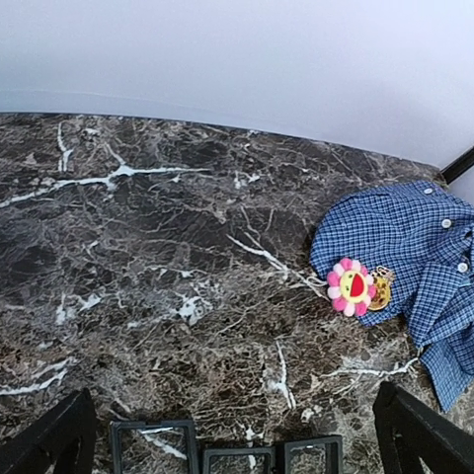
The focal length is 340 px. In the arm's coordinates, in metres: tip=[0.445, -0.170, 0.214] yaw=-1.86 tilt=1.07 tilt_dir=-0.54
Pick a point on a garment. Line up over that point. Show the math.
Garment: pixel (416, 229)
Going straight down, the gripper lands at: (131, 424)
Offset right in the image ≈ 0.297 m
Offset up in the image ≈ 0.205 m
Image right, in the arm's axes = (cos(yaw), sin(yaw)) = (cos(-1.86), sin(-1.86)) = (-0.285, -0.958)
Image up, in the arm's axes = (-sin(yaw), cos(yaw)) = (0.958, -0.285)
Move = offset right × image right + offset up × image up = 0.297 × (-0.285, -0.958) + 0.205 × (0.958, -0.285) = (0.112, -0.343) m
New position = tip + move = (0.445, -0.170) + (0.112, -0.343) = (0.557, -0.513) m
Distance to move = √(0.112² + (-0.343)²) = 0.361 m
Already lined up (within 0.02 m)? 0.361 ≥ 0.02, so no
